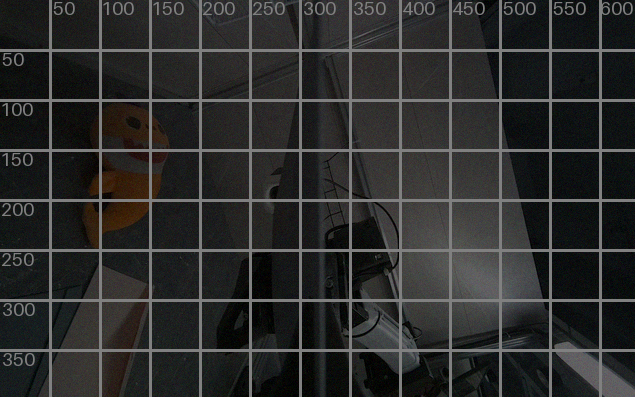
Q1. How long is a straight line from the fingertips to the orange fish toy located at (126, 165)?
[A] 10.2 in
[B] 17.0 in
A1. [B] 17.0 in

